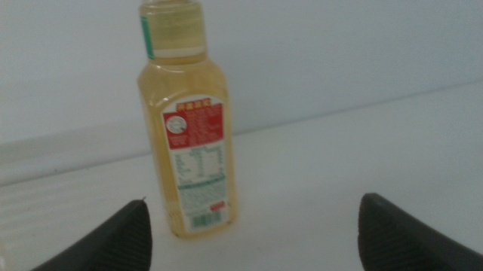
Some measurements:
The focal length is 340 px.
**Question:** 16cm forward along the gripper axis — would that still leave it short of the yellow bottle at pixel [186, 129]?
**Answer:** No.

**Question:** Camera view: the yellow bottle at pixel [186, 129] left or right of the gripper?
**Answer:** left

